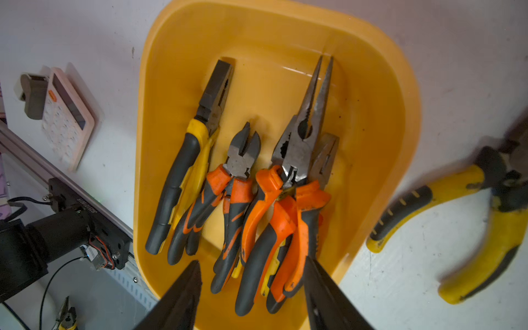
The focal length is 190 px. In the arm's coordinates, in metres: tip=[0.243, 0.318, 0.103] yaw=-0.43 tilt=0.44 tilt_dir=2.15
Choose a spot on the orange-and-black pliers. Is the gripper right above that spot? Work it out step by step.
Orange-and-black pliers: pixel (228, 183)
Going straight down, the gripper lands at: (284, 218)
Error right in the picture: about -0.058 m
Error up in the picture: about 0.014 m
Picture right, in the arm's axes = (cos(yaw), sin(yaw)) = (cos(-0.43), sin(-0.43)) = (0.909, -0.417)
Picture up, in the arm's axes = (-sin(yaw), cos(yaw)) = (0.417, 0.909)
Move = error right * picture right + error up * picture up = -0.058 * (0.909, -0.417) + 0.014 * (0.417, 0.909) = (-0.047, 0.037) m
Goal = tip + move = (0.243, 0.318) + (-0.047, 0.037) = (0.196, 0.355) m
Distance to move = sqrt((-0.047)^2 + 0.037^2) = 0.060 m
Lined up (within 0.02 m)? 0.060 >= 0.02, so no
